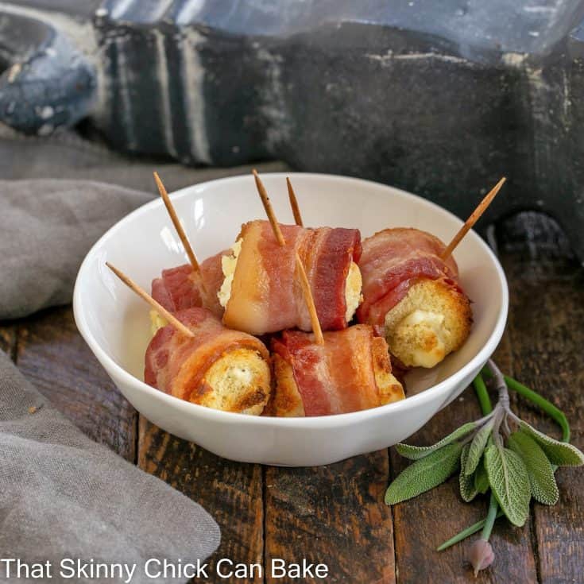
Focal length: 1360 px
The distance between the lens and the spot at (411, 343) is 48.7 centimeters.
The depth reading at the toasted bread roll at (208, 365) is 45.7 centimeters.
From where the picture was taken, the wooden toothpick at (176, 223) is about 50.2 centimeters away.
